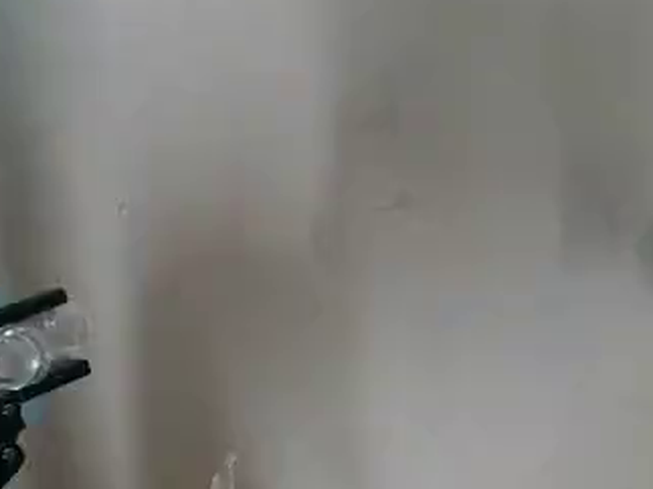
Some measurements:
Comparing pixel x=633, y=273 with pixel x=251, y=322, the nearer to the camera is pixel x=633, y=273.
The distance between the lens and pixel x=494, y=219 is 17 inches.
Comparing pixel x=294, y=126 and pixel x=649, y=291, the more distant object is pixel x=294, y=126.
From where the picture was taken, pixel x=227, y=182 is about 19 inches away.
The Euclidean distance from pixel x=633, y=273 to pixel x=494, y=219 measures 3 inches.
